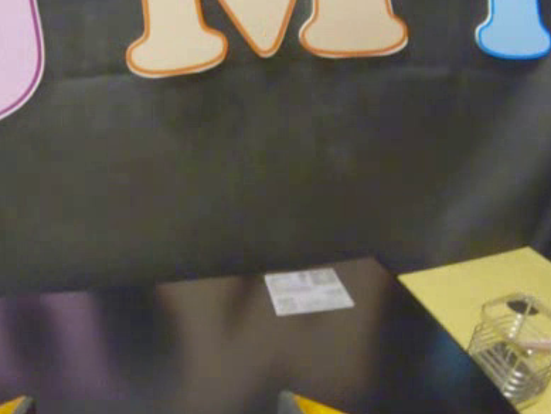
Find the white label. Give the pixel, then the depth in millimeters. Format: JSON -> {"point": [306, 291], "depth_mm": 290}
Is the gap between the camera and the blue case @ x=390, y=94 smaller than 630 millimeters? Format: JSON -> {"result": null}
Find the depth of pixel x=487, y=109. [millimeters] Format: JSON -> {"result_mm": 610}
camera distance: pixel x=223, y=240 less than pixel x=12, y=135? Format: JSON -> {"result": false}
